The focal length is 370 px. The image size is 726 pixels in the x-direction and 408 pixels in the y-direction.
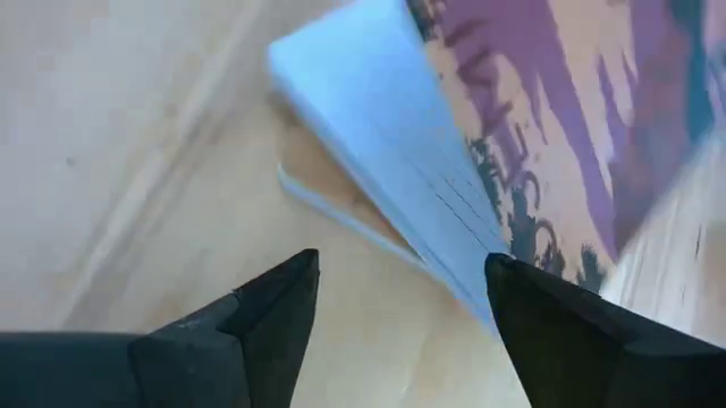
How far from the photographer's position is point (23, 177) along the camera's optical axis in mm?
133

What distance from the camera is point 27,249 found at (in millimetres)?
129

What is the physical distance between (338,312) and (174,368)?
4.27 inches

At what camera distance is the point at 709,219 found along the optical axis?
0.203 meters

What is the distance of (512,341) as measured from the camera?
8.8cm

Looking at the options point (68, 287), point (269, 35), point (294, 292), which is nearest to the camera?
point (294, 292)

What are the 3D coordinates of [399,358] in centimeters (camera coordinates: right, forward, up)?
(1.4, 15.1, -6.2)

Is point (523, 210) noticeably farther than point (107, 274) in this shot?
Yes

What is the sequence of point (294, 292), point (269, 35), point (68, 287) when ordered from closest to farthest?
point (294, 292) → point (68, 287) → point (269, 35)

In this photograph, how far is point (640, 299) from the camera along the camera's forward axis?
0.183 m

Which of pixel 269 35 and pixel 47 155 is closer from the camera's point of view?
pixel 47 155

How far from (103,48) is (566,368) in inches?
7.50

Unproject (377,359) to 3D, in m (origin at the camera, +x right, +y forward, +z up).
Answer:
(0.004, 0.149, -0.062)

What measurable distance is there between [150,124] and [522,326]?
15.1cm

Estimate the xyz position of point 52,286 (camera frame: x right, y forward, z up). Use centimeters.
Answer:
(-11.1, 12.8, -2.8)

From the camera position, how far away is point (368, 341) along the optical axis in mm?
149

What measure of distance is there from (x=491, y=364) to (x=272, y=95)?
151mm

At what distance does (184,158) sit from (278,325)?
103 mm

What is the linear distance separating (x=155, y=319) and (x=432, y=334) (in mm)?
109

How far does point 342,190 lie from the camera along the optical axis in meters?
0.159

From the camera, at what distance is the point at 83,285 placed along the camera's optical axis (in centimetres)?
13.1

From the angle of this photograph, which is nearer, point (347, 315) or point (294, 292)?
point (294, 292)

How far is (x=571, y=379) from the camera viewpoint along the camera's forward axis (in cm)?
6.4
